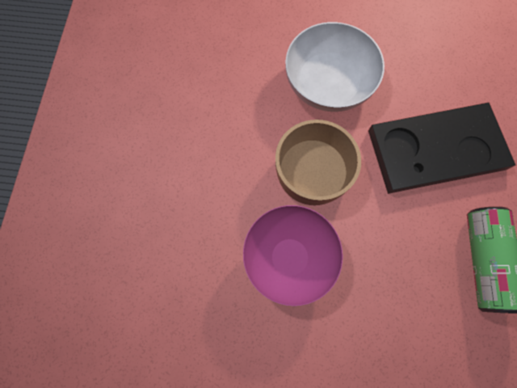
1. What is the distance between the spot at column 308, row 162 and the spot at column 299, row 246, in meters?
0.127 m
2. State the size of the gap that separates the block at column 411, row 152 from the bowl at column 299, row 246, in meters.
0.112 m
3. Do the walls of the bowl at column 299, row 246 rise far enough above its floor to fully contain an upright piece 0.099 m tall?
no
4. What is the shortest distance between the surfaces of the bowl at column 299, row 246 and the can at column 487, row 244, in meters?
0.181 m
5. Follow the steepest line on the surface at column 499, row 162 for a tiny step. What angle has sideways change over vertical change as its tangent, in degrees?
90 degrees
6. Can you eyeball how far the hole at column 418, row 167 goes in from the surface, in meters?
0.015 m
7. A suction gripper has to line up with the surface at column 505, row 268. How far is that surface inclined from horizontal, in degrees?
12 degrees
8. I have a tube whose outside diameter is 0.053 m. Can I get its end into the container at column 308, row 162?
yes
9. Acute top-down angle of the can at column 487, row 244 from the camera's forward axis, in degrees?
4 degrees
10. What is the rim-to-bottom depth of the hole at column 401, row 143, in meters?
0.009 m
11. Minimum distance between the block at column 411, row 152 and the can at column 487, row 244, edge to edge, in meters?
0.050 m
